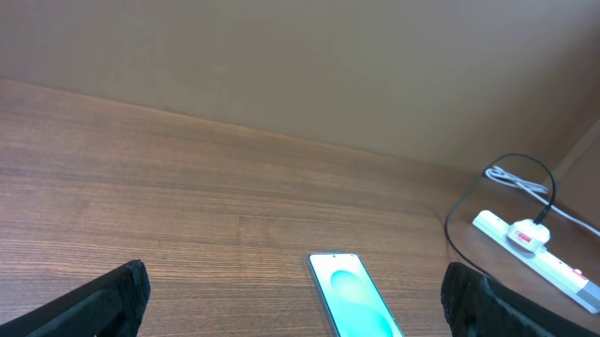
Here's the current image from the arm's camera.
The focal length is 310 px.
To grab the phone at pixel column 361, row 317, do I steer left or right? Right
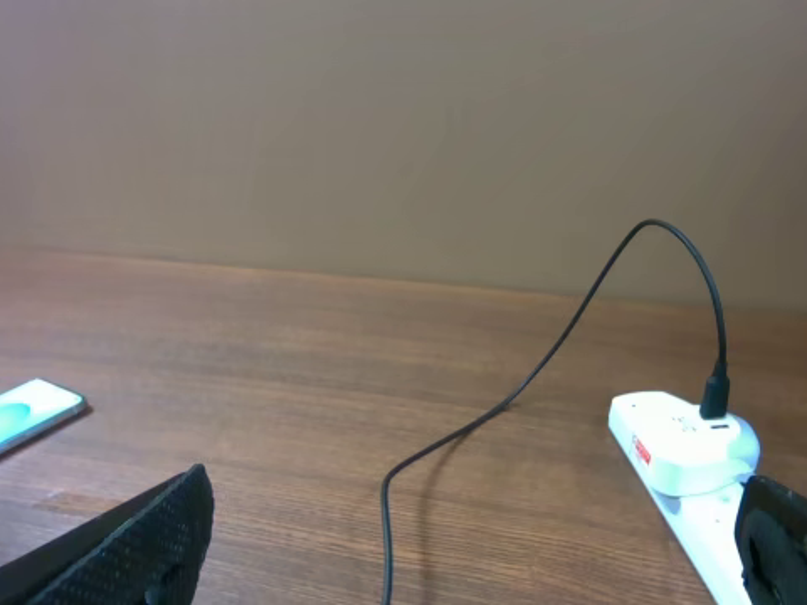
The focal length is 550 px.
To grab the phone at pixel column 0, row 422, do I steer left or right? Left
